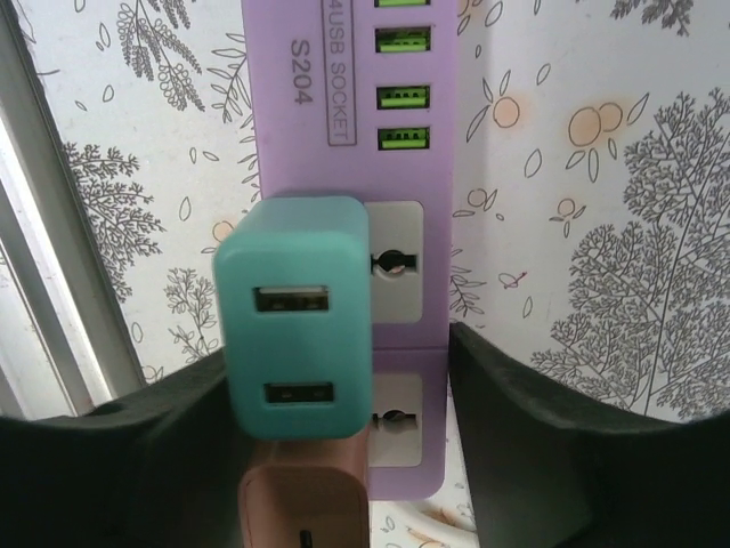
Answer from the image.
[request] Would `dist(the purple socket strip at pixel (348, 171)) < dist(the teal plug at pixel (299, 321))` evaluate to true, with dist measured from the camera?
[reply] no
[request] Scanning the photo from top to bottom, which of the purple socket strip at pixel (348, 171) or the pinkish plug at pixel (309, 497) would you reach first?
[reply] the purple socket strip
